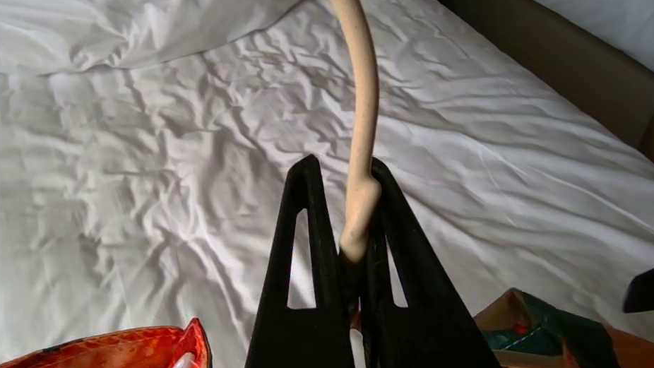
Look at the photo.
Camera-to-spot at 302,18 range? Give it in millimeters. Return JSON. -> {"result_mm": 829}
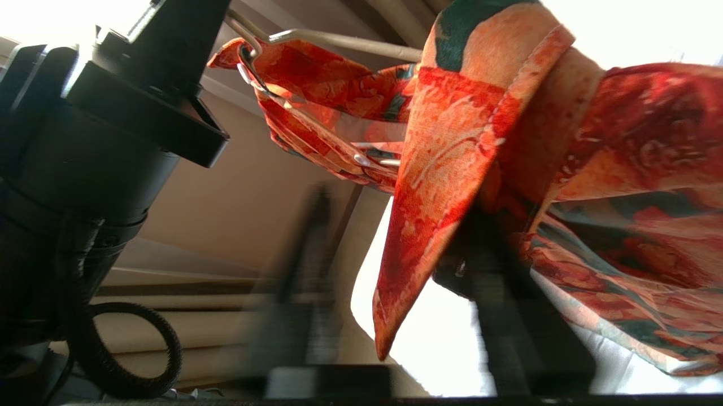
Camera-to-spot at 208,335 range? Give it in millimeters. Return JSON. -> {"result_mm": 1254}
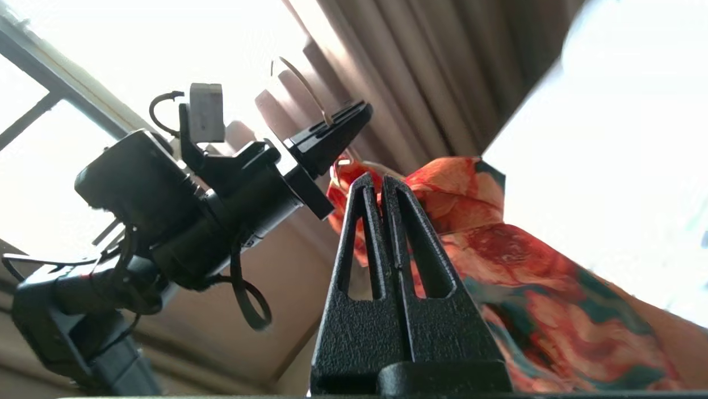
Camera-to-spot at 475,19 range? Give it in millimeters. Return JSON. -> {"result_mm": 1867}
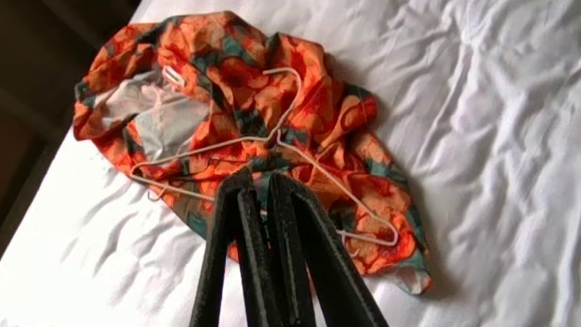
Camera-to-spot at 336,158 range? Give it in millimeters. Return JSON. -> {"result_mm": 812}
